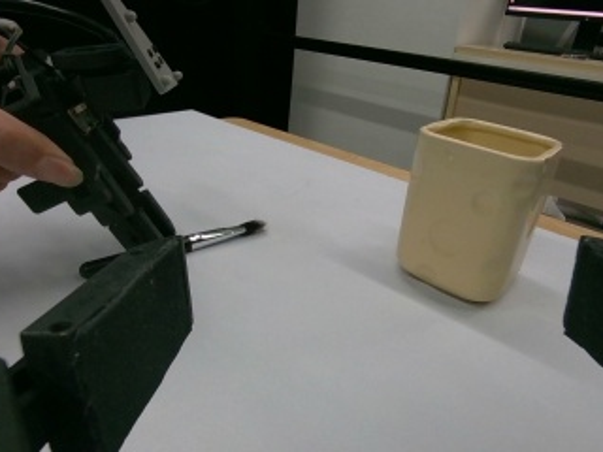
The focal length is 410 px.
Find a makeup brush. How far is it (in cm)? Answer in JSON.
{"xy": [204, 240], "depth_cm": 31.6}
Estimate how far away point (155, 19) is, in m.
1.28
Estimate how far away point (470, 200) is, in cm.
25.1
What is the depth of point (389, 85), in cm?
158.8
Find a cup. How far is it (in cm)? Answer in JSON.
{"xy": [483, 162], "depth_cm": 24.1}
